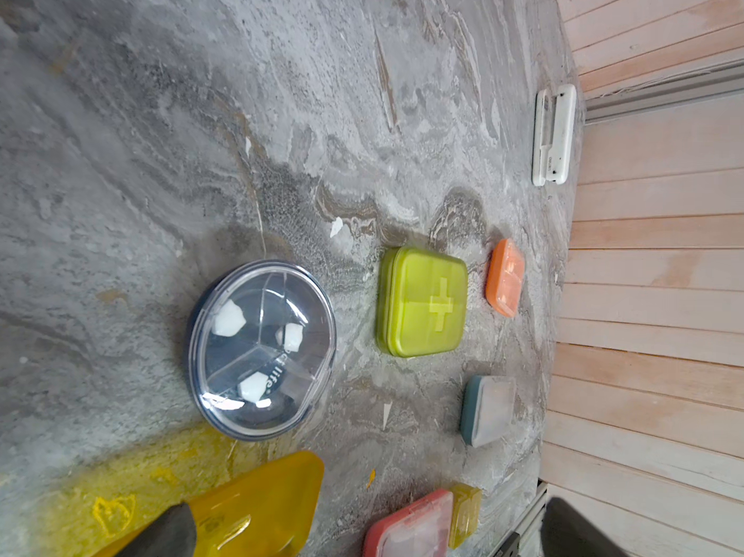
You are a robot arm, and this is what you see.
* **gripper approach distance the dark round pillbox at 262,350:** 7.4 centimeters
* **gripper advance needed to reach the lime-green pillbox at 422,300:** 15.4 centimeters
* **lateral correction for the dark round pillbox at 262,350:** Left
